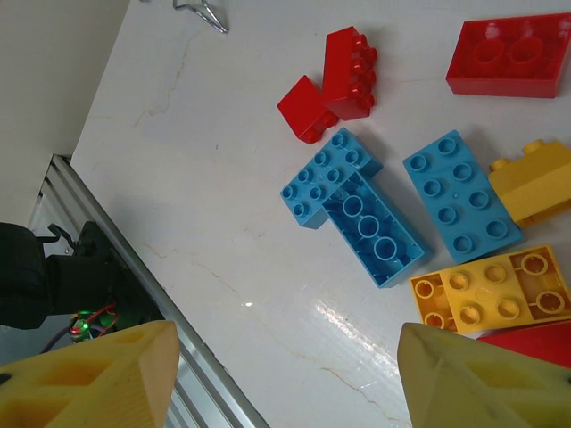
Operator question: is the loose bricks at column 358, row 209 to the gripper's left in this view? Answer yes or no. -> no
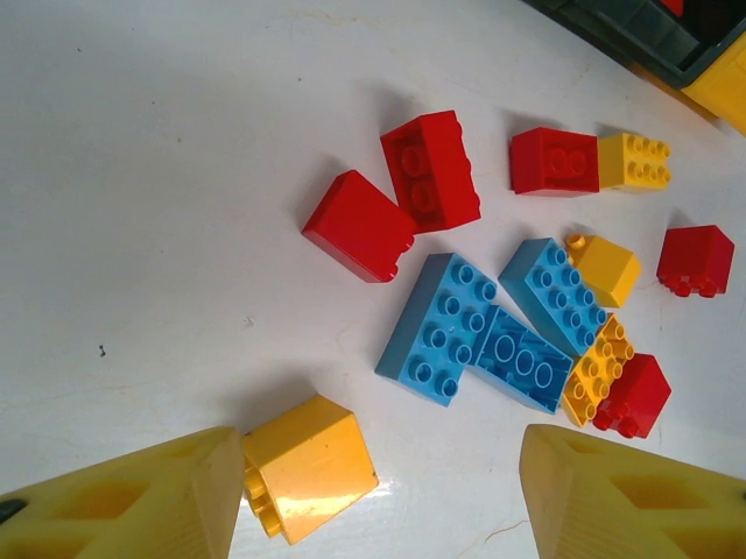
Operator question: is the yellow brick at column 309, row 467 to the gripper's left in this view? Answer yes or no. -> yes
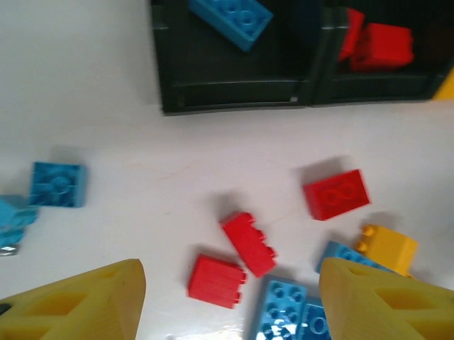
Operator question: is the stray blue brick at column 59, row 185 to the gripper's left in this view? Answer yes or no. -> yes
